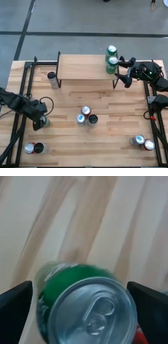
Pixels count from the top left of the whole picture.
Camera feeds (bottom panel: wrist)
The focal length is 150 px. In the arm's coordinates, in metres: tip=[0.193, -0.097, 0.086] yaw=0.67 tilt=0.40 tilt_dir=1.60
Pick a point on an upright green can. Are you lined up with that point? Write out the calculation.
Upright green can: pixel (86, 299)
Going straight down, the gripper lands at: (80, 287)
Gap right in the picture ≈ -0.006 m (measured parallel to the ground, though from here the point appears right of the landing spot)
Gap up in the picture ≈ 0.000 m
Picture right, in the arm's axes = (cos(yaw), sin(yaw)) = (cos(0.67), sin(0.67)) = (0.784, 0.621)
Picture up, in the arm's axes = (-sin(yaw), cos(yaw)) = (-0.621, 0.784)
Move = gap right × picture right + gap up × picture up = -0.006 × (0.784, 0.621) + 0.000 × (-0.621, 0.784) = (-0.005, -0.004) m
Goal = tip + move = (0.193, -0.097) + (-0.005, -0.004) = (0.188, -0.101) m
Length of the move = √((-0.005)² + (-0.004)²) = 0.006 m
Lined up (within 0.02 m)? 0.006 < 0.02, so yes
